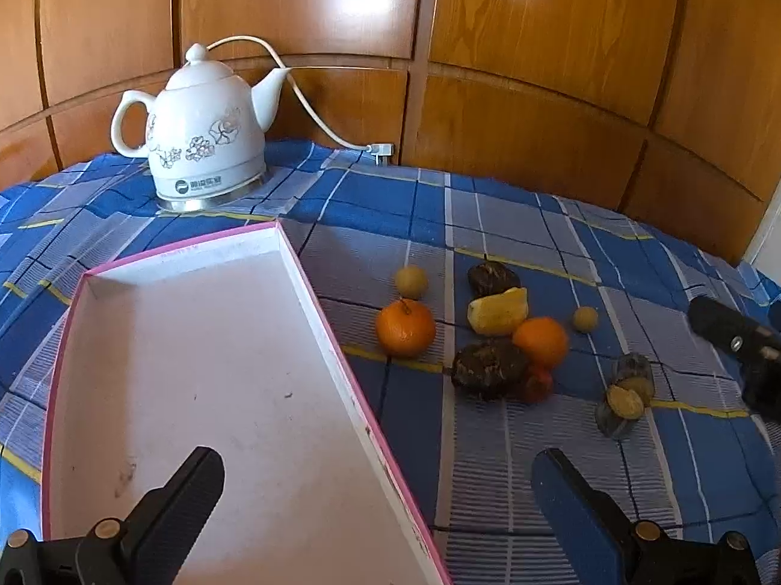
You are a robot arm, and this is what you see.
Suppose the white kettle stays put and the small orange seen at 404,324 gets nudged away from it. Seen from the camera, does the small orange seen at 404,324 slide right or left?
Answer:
right
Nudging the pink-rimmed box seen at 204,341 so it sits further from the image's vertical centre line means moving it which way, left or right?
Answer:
left
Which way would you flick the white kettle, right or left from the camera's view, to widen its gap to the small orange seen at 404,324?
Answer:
left
